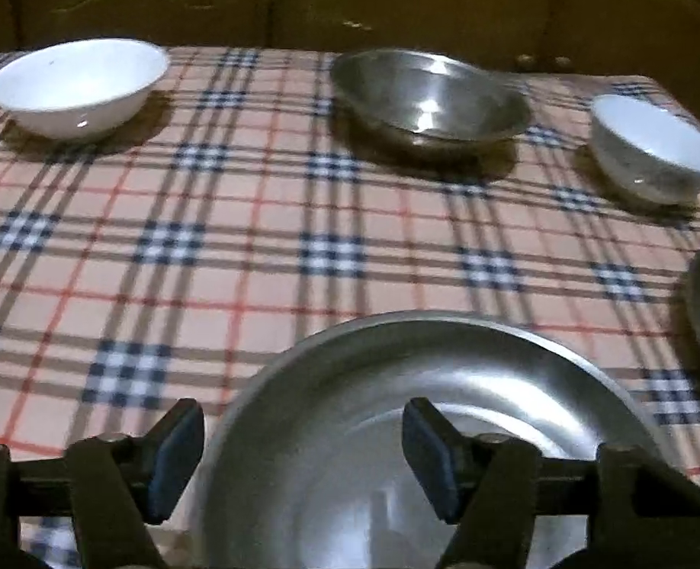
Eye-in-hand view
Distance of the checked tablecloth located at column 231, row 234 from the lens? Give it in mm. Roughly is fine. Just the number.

350

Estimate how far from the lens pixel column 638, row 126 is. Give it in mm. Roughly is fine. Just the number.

471

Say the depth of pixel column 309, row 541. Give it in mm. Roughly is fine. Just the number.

210

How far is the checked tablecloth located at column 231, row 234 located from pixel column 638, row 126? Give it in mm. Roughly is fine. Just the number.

384

